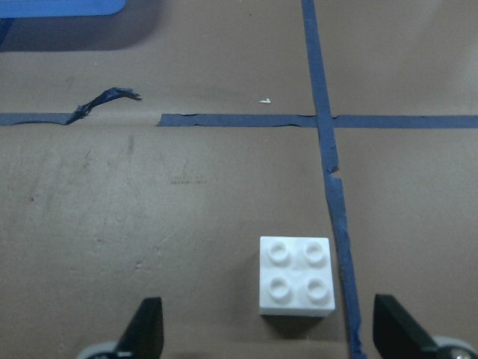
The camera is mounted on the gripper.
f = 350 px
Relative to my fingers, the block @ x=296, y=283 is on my right.
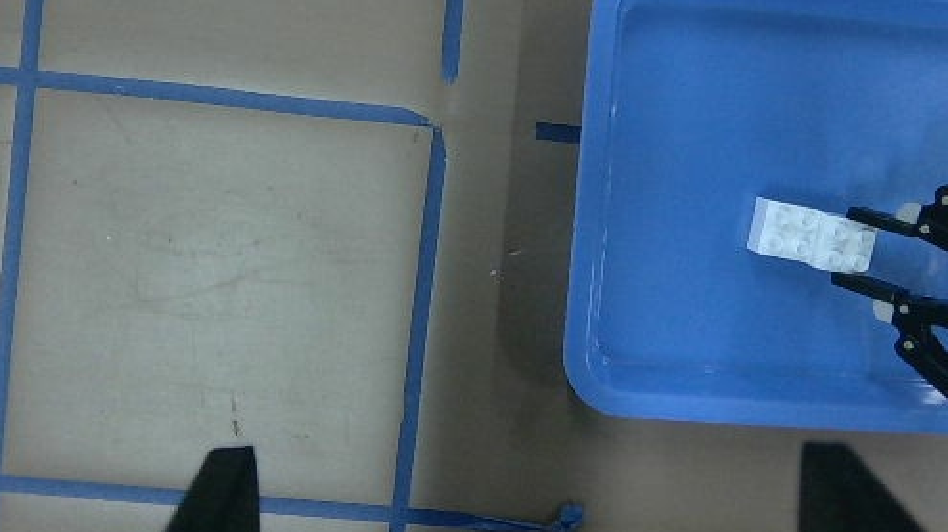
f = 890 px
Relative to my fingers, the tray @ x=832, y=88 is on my right.
